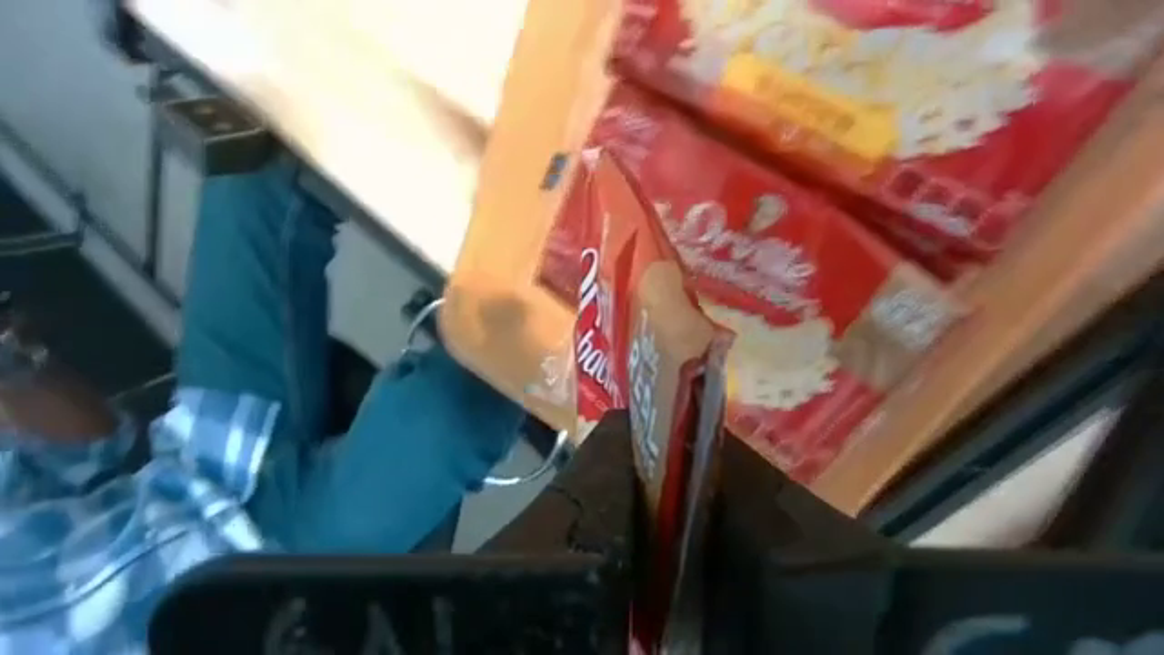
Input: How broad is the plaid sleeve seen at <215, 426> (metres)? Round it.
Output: Around 0.12 metres.
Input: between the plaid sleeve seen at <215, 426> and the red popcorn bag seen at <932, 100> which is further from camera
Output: The plaid sleeve.
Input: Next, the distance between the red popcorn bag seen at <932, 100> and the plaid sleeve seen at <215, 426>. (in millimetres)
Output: Around 884 millimetres.
